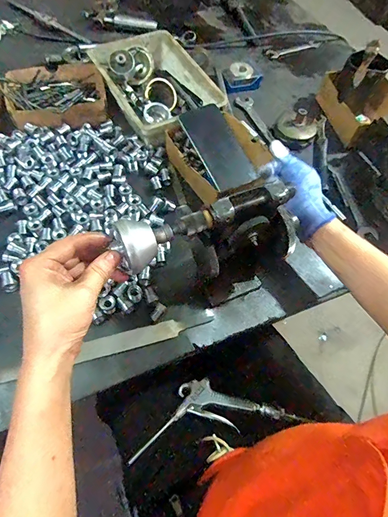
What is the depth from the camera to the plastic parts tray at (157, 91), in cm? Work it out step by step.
Edges: (101, 43), (162, 143)
Actual span across the line of sight: about 22.2 cm
Apparent span = sqrt((162 - 101)^2 + (143 - 43)^2) = 117 px
Focal length: about 330 px
Distance from the camera = focal length * actual span / apparent span = 330 * 22.2 / 117 = 62.6 cm
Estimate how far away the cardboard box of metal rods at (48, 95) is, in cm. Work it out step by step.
Edges: (4, 101), (105, 92)
Actual span across the line of sight: about 19.0 cm
Apparent span = sqrt((105 - 4)^2 + (101 - 92)^2) = 101 px
Distance from the camera = focal length * actual span / apparent span = 330 * 19.0 / 101 = 62.1 cm
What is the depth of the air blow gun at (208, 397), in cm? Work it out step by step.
Edges: (127, 466), (307, 420)
Actual span across the line of sight: about 28.8 cm
Apparent span = sqrt((307 - 127)^2 + (466 - 420)^2) = 186 px
Distance from the camera = focal length * actual span / apparent span = 330 * 28.8 / 186 = 51.1 cm
